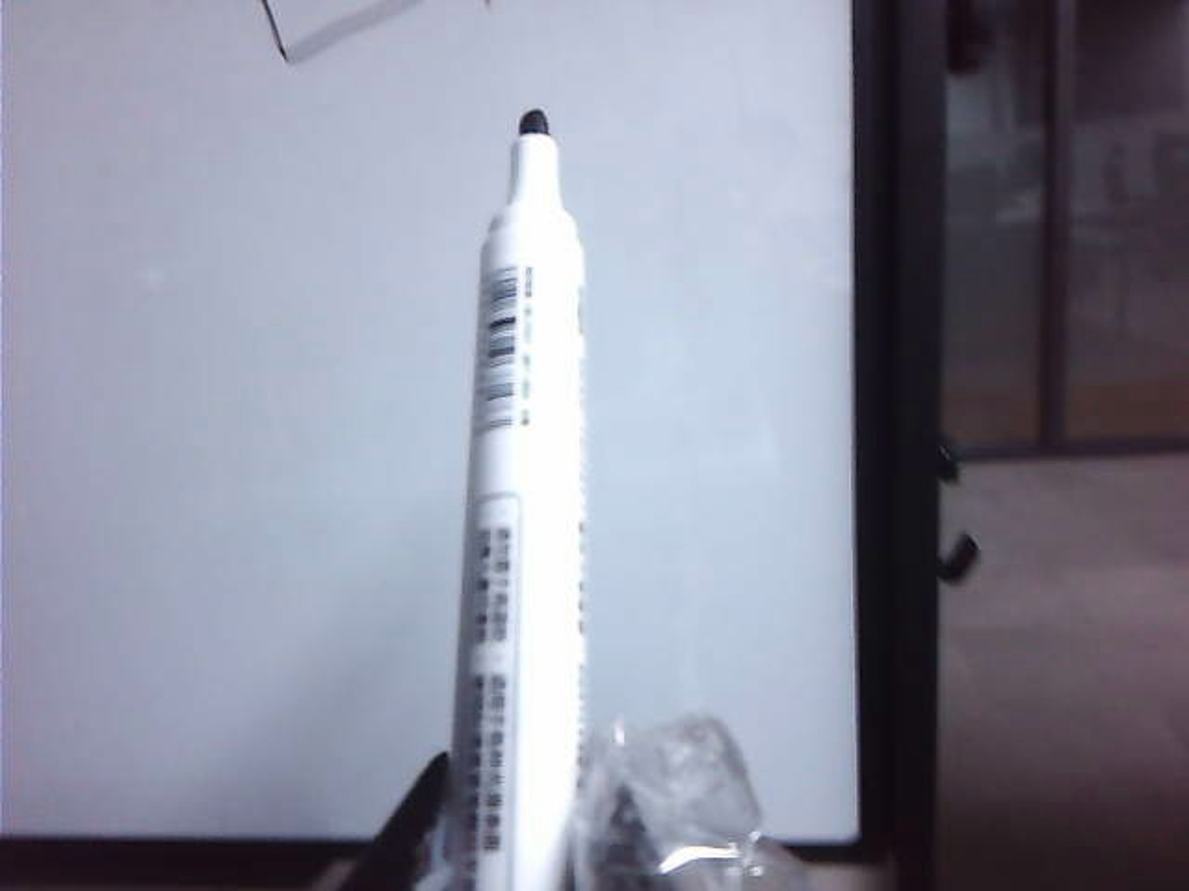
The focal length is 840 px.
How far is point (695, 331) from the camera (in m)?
0.41
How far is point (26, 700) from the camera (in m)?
0.51
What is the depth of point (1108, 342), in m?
2.87
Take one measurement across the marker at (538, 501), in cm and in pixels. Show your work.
True size ≈ 1.4 cm
Opposite edges: (469, 498), (584, 504)
Apparent size = √((584 - 469)² + (504 - 498)²) = 115 px
